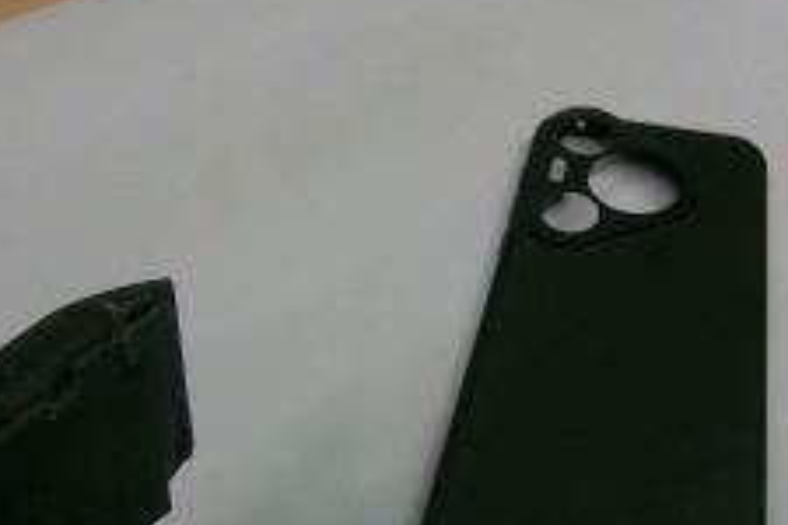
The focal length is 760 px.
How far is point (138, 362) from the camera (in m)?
0.075
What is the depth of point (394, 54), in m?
0.300
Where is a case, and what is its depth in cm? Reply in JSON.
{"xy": [618, 386], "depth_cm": 19.5}
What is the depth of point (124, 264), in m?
0.235
